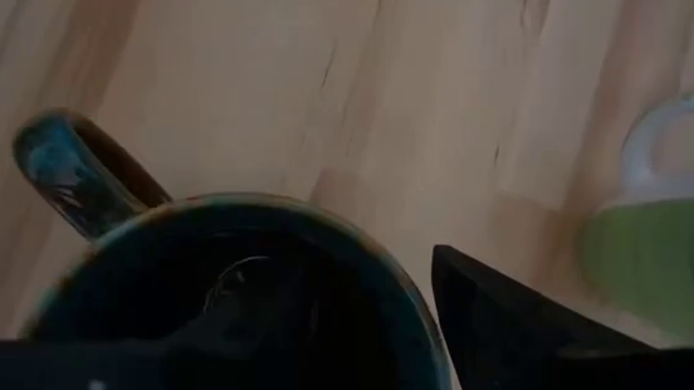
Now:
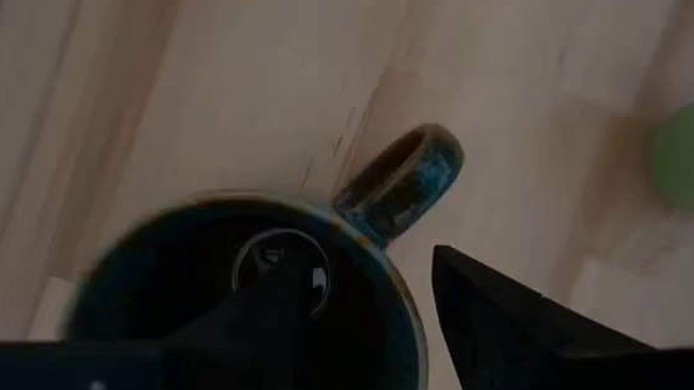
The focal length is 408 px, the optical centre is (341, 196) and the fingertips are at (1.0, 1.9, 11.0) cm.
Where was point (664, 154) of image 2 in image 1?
[595, 252]
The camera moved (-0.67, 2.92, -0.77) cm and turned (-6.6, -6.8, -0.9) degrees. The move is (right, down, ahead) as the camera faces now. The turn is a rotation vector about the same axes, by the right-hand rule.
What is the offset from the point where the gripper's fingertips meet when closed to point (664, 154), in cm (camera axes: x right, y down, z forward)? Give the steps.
Same point in image 1: (595, 252)
Lens distortion: small
With the camera's turn undone = (595, 252) rotated by (6.6, 6.8, 0.9) degrees = (664, 212)
Parallax in y = 212 - 154 = 58 px
Pixels from centre = 212 - 196 = 16 px
Depth = (focal length * move down - pixels from centre * move ahead) / parallax = (408 * 2.92 - 16 * (-0.77)) / 58 = (1191.36 - (-12.32)) / 58 = 1203.68 / 58 = 20.8 cm
Right of the camera ~ 16.7 cm
Down from the camera ~ -2.2 cm
From the fingertips = (right, down, depth) - fingertips = (16.7, -2.2, 20.8) - (1.0, 1.9, 11.0) = (15.7, -4.1, 9.8) cm
Between the fingers? no
